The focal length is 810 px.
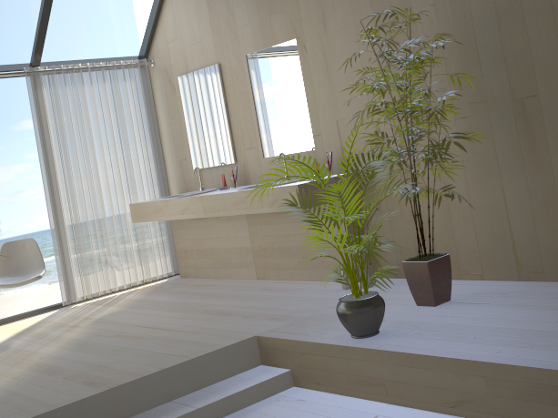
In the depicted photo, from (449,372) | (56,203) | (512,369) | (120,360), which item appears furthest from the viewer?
(56,203)

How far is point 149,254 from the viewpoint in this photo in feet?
25.1

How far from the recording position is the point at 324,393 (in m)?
4.36

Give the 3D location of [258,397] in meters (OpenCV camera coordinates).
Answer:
(-0.10, 0.99, 4.43)

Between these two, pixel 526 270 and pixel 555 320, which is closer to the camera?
pixel 555 320

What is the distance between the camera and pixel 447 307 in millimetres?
4590

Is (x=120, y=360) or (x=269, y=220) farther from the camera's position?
(x=269, y=220)

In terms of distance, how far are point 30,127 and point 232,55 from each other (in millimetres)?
11269

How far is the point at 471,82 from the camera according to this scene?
4.89m

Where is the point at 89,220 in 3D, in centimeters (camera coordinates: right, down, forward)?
(-168, 10, 729)

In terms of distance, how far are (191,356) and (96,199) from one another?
3152 mm

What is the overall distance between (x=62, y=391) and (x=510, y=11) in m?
3.24

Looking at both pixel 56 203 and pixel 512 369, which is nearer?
pixel 512 369

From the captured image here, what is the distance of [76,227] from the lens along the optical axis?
722 centimetres

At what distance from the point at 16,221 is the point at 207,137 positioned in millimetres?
10783

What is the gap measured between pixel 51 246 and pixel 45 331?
1129 cm

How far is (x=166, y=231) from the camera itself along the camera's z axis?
25.4 ft

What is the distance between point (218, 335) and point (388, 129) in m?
1.79

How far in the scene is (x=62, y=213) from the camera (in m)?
7.10

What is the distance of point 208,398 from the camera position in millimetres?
4335

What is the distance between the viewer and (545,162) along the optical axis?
4.60 metres

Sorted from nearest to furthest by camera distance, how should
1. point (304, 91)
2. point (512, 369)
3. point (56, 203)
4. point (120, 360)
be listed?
point (512, 369) → point (120, 360) → point (304, 91) → point (56, 203)

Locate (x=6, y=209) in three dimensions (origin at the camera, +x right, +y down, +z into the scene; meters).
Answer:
(-5.54, -0.02, 16.75)
